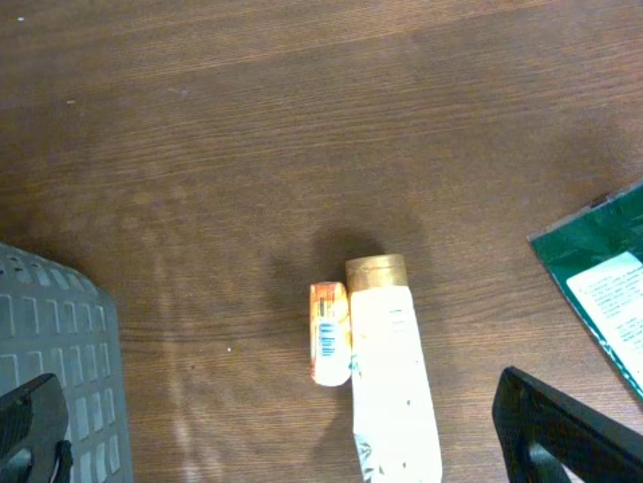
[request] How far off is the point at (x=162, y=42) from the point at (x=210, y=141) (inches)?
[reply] They're about 5 inches apart.
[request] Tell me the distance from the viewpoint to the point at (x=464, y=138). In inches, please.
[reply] Roughly 16 inches.
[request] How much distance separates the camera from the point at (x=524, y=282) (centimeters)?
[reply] The point at (x=524, y=282) sits about 37 centimeters away.
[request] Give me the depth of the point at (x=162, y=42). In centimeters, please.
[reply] Somewhere near 44 centimeters.
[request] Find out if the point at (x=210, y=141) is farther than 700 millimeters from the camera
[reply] no
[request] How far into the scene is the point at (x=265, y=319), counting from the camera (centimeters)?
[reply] 38 centimeters.
